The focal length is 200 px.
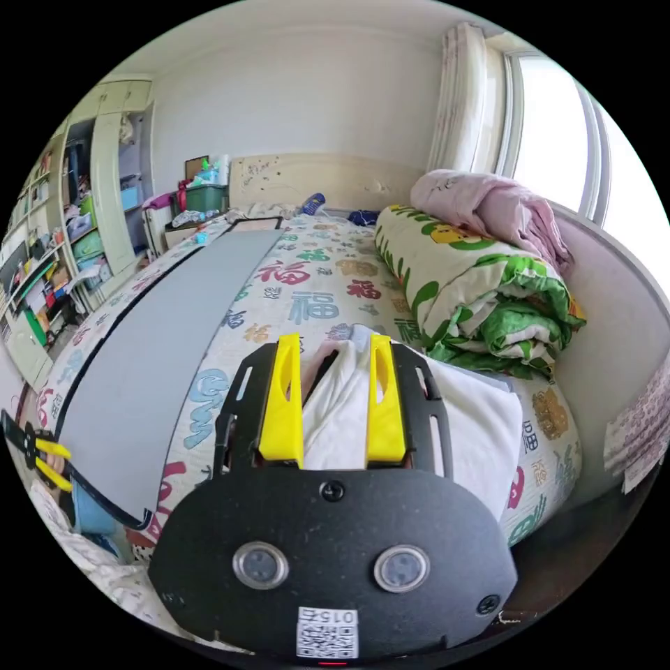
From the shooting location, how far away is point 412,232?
718 millimetres

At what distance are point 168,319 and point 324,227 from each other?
4.897ft

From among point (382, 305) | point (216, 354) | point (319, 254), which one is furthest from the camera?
point (319, 254)

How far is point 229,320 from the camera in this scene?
60.4 centimetres

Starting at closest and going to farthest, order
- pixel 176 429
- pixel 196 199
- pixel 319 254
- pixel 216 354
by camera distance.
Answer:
1. pixel 176 429
2. pixel 216 354
3. pixel 319 254
4. pixel 196 199

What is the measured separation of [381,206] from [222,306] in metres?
2.330

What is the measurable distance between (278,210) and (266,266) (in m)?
1.487

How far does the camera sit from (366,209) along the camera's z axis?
2143 mm

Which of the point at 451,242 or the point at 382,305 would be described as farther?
the point at 382,305

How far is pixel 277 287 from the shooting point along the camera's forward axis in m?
0.768

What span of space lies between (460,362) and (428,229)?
0.514 metres

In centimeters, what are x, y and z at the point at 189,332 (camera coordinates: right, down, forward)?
(-45.9, -2.0, 52.0)

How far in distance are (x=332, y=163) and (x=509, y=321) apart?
8.398 ft

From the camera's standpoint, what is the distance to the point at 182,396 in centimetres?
37.5

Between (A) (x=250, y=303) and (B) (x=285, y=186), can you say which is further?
(B) (x=285, y=186)

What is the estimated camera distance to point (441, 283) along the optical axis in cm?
47.3

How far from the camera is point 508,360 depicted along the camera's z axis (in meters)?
0.508

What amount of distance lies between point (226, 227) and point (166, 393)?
6.137 ft

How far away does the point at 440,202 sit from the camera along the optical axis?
66.5cm

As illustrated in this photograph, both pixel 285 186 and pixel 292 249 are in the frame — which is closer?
pixel 292 249

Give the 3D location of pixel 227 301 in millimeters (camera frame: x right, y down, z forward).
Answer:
(-405, -139, 671)

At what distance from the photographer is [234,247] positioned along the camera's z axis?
3.710 feet

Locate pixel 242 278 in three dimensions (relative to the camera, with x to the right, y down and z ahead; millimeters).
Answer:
(-416, -270, 805)
